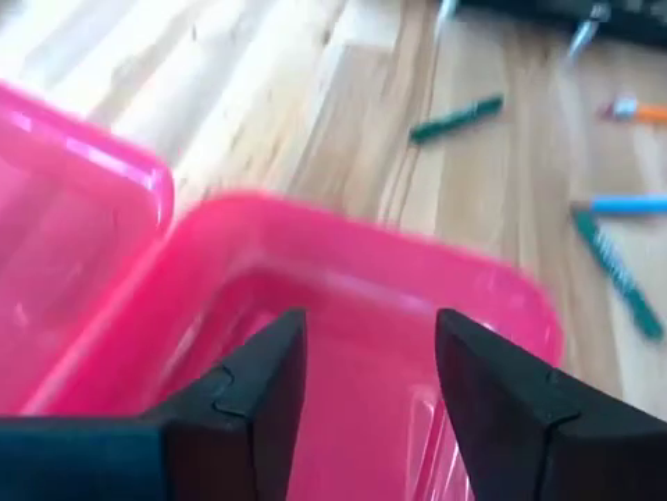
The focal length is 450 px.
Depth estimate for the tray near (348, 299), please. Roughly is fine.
19cm.

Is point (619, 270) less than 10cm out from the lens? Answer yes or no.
No.

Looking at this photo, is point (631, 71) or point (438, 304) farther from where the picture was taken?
Point (631, 71).

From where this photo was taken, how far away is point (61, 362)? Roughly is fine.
16cm.

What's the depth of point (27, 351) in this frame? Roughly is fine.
17cm.

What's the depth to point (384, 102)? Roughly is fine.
28cm.

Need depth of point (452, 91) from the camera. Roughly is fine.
29cm.

